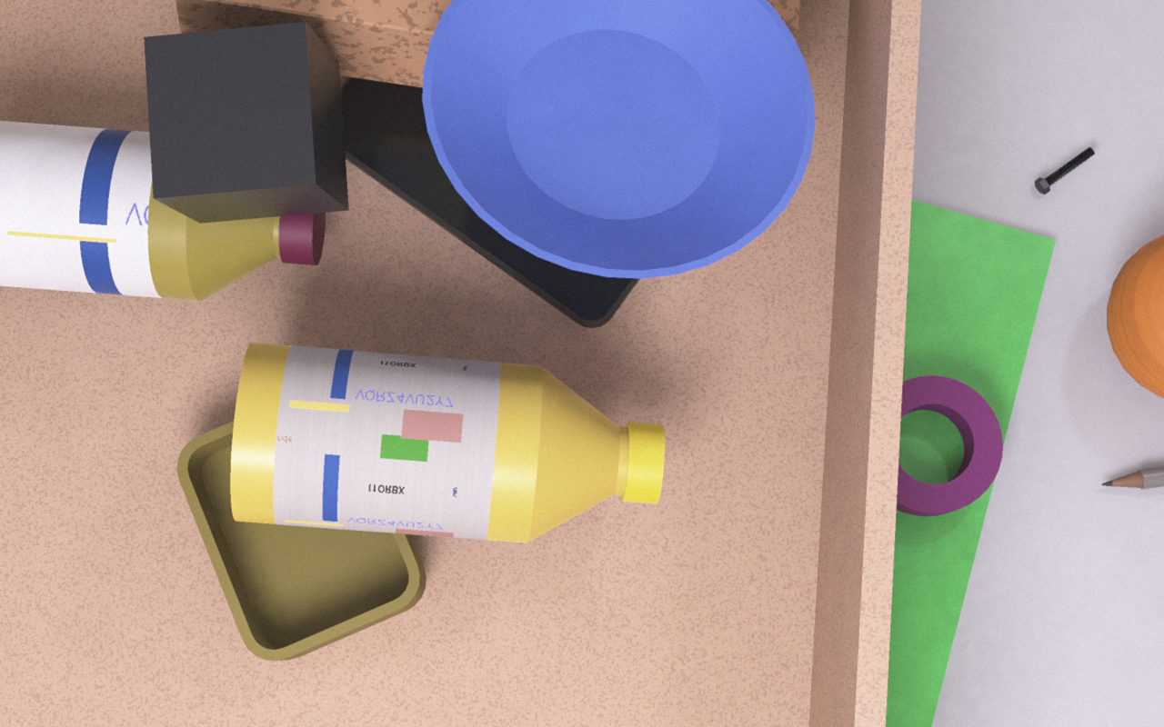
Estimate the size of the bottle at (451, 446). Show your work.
Actual size: about 15.5 cm
Opposite edges: (233, 430), (662, 463)
Size in the image = sqrt((662 - 233)^2 + (463 - 430)^2) = 430 px
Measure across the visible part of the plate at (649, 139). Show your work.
Actual size: about 13.5 cm
Opposite edges: (431, 139), (812, 139)
Size in the image = 812 - 431 = 381 px
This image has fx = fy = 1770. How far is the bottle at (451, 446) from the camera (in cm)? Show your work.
Distance = focal length * actual size / size in the image = 1770 * 15.5 / 430 = 63.8 cm
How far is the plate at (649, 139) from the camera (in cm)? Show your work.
Distance = focal length * actual size / size in the image = 1770 * 13.5 / 381 = 62.7 cm
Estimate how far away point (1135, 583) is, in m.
0.711
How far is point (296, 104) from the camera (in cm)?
60.9
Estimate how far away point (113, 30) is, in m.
0.742
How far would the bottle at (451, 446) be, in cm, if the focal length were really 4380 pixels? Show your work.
Distance = focal length * actual size / size in the image = 4380 * 15.5 / 430 = 157.9 cm
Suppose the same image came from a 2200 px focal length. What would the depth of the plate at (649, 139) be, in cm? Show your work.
Distance = focal length * actual size / size in the image = 2200 * 13.5 / 381 = 78.0 cm
